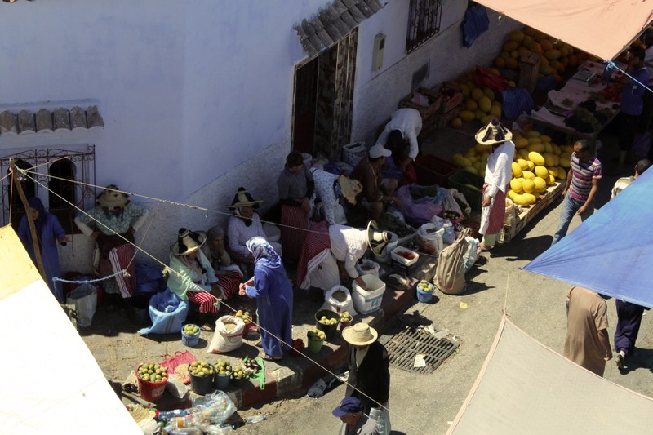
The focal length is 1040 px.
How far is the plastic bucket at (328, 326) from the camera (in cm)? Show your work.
Endpoints: (327, 309), (327, 339)
True size ≈ 33.2 cm
Size in pixels = 339 - 309 = 30 px
Depth = focal length * true size / size in pixels = 1040 * 33.2 / 30 = 1150.9 cm
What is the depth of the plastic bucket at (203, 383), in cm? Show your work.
Endpoints: (190, 384), (212, 384)
True size ≈ 22.4 cm
Size in pixels = 212 - 190 = 22 px
Depth = focal length * true size / size in pixels = 1040 * 22.4 / 22 = 1058.9 cm
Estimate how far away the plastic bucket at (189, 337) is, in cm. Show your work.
Endpoints: (191, 323), (191, 347)
True size ≈ 24.8 cm
Size in pixels = 347 - 323 = 24 px
Depth = focal length * true size / size in pixels = 1040 * 24.8 / 24 = 1074.7 cm
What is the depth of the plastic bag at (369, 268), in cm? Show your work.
Endpoints: (356, 267), (380, 267)
True size ≈ 27.8 cm
Size in pixels = 380 - 356 = 24 px
Depth = focal length * true size / size in pixels = 1040 * 27.8 / 24 = 1204.7 cm
